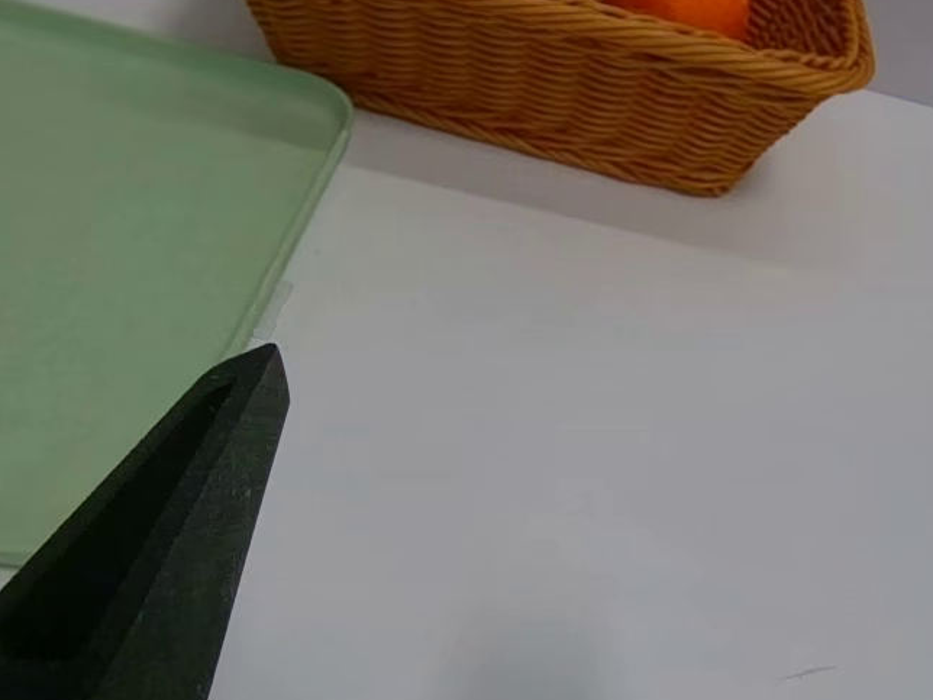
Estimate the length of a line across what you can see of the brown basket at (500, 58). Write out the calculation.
True span ≈ 26.7 cm
Edge pixels: (268, 41), (869, 41)
Span in the image = 869 − 268 = 601 px
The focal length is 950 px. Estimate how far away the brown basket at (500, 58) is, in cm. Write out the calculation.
Distance = focal length × true span / span in the image = 950 × 26.7 / 601 = 42.2 cm
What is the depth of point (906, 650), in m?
0.30
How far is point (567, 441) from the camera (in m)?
0.33
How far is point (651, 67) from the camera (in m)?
0.39
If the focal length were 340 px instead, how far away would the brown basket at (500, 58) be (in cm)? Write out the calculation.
Distance = focal length × true span / span in the image = 340 × 26.7 / 601 = 15.1 cm
